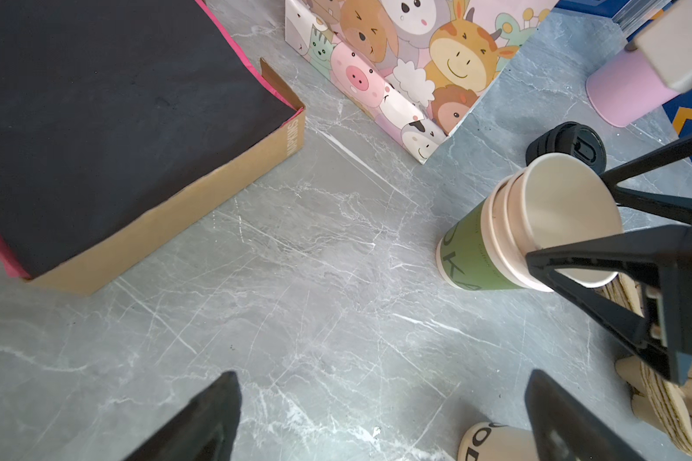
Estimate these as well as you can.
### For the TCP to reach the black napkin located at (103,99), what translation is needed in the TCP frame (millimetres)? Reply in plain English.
209 mm left, 65 mm up and 170 mm forward, relative to the hand.

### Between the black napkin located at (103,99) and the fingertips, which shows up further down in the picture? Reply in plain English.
The fingertips are further down in the picture.

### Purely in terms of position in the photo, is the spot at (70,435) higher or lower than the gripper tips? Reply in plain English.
The spot at (70,435) is lower in the photo.

